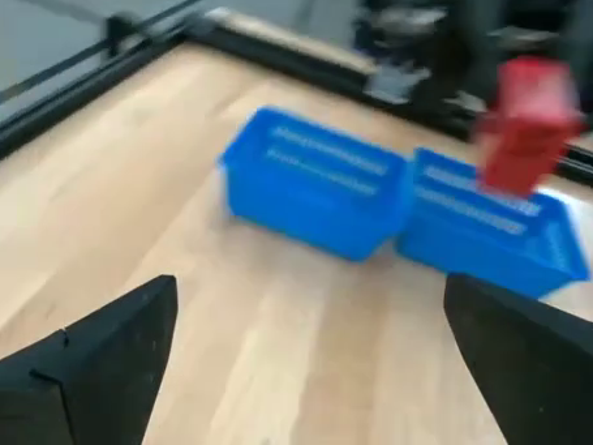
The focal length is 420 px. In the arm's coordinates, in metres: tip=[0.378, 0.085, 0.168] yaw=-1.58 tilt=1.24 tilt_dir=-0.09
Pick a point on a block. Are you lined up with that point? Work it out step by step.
Block: at (528, 120)
Going straight down, the gripper lands: below the picture
Offset right in the picture ≈ 0.100 m
Offset up in the picture ≈ 0.094 m
Picture right, in the arm's axes = (cos(yaw), sin(yaw)) = (cos(-1.58), sin(-1.58)) = (-0.009, -1.000)
Picture up, in the arm's axes = (-sin(yaw), cos(yaw)) = (1.000, -0.009)
Move = offset right × picture right + offset up × picture up = 0.100 × (-0.009, -1.000) + 0.094 × (1.000, -0.009) = (0.093, -0.101) m
Goal = tip + move = (0.378, 0.085) + (0.093, -0.101) = (0.471, -0.016) m
Length of the move = √(0.093² + (-0.101)²) = 0.137 m
Lined up (within 0.02 m)? 0.137 ≥ 0.02, so no
